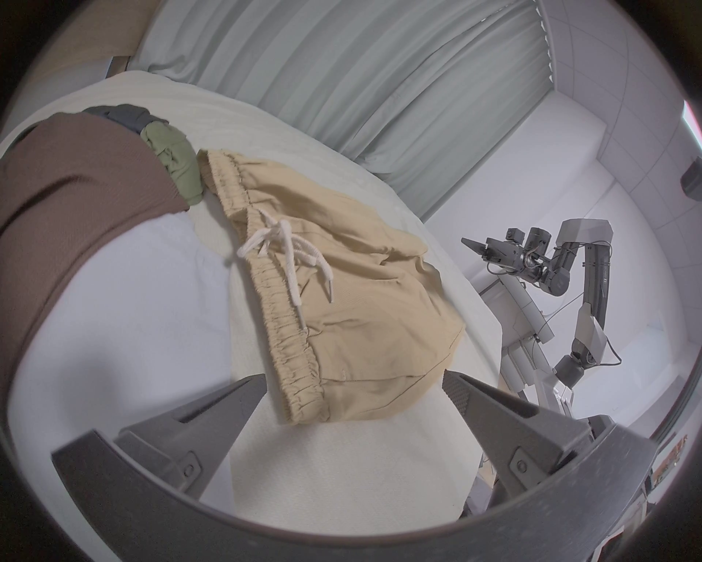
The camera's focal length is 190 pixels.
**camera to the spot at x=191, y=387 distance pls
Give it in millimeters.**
66 mm

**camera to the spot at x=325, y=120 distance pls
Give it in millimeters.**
957 mm

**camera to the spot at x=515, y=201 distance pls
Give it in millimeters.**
1535 mm

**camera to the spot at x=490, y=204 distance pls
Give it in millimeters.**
1698 mm

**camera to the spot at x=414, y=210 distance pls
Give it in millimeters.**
1976 mm

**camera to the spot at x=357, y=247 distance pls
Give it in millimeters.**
256 mm

